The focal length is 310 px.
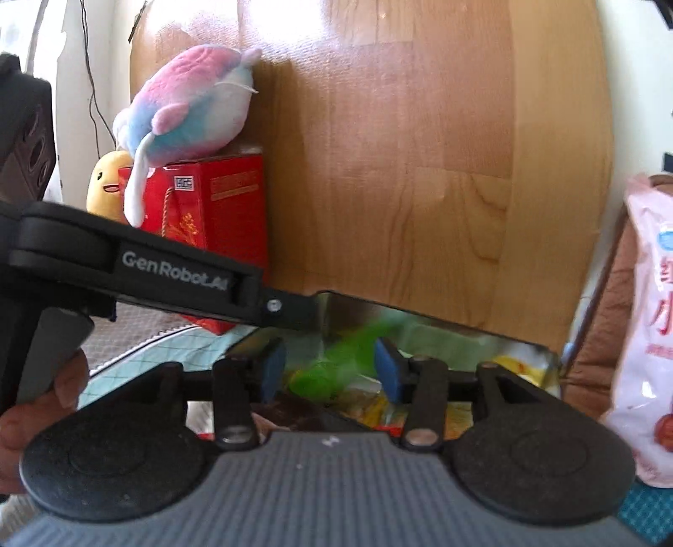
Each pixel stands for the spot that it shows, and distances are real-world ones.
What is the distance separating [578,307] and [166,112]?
0.43 m

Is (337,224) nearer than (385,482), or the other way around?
(385,482)

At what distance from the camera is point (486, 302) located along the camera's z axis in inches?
11.23

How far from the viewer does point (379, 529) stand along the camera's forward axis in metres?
0.03

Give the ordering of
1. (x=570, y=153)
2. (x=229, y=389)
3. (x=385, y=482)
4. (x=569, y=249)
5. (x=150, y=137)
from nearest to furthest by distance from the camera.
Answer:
(x=385, y=482)
(x=229, y=389)
(x=570, y=153)
(x=569, y=249)
(x=150, y=137)

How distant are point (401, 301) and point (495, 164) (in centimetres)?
17.8

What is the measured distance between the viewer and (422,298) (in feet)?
1.06

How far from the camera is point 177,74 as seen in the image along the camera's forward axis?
0.24 m

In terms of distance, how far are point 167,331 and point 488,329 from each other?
35.2 centimetres

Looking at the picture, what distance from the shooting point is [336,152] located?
0.30 meters

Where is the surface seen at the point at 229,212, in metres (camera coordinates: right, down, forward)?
(-0.111, -0.065, 0.336)

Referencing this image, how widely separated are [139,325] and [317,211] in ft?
0.82

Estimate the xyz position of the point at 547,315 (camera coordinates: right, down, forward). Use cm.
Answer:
(21.6, 4.4, 25.0)

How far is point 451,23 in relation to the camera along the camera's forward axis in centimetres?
18.9

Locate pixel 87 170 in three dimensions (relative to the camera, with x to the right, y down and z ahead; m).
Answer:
(-0.585, -0.244, 0.569)

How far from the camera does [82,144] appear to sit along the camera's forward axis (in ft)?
1.75

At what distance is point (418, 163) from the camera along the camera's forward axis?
26.0cm

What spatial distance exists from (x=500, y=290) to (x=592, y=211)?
0.12m

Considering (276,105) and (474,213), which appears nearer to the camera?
(474,213)

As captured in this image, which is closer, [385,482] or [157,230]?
[385,482]

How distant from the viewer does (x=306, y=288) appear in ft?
1.28

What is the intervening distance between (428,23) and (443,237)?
0.661 feet

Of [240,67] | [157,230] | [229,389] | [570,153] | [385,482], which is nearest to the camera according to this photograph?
[385,482]
